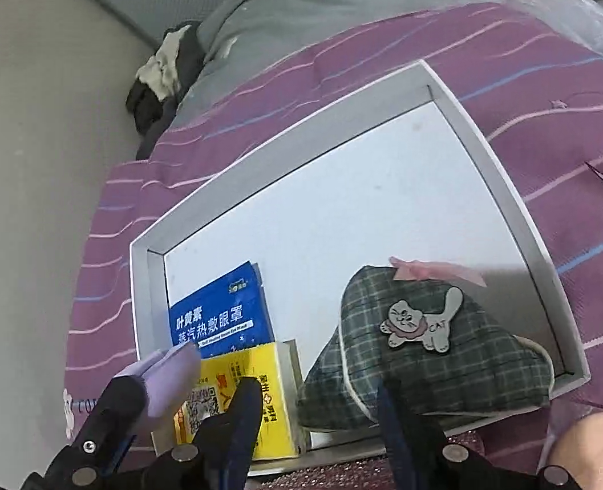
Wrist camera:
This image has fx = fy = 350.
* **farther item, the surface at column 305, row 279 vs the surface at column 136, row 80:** the surface at column 136, row 80
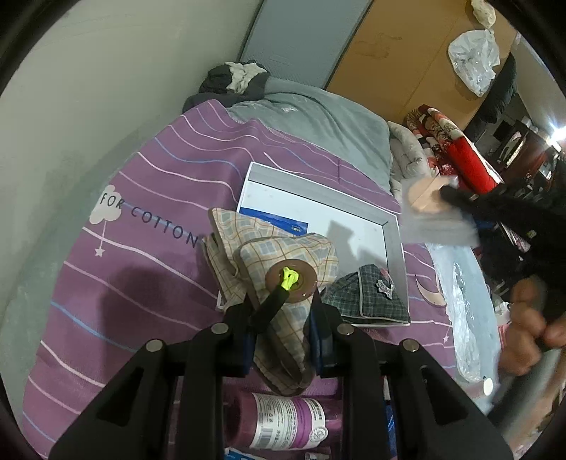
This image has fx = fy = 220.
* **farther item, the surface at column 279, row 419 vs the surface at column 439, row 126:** the surface at column 439, row 126
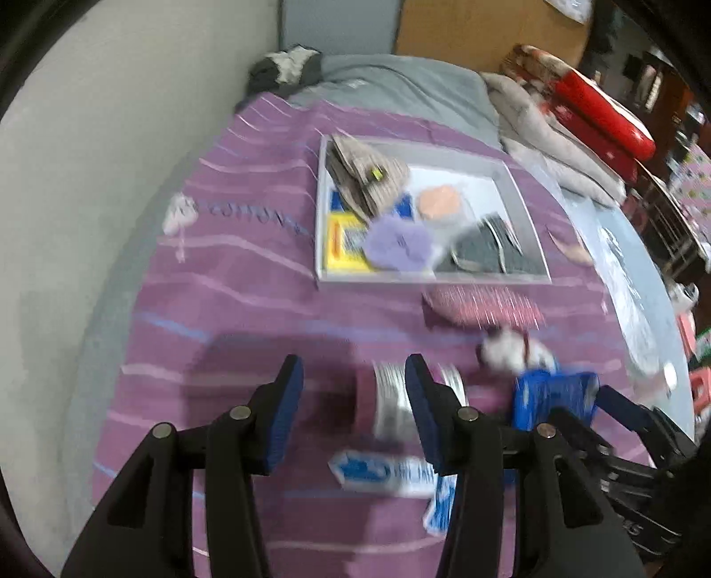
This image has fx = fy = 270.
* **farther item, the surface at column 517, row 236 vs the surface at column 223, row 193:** the surface at column 517, row 236
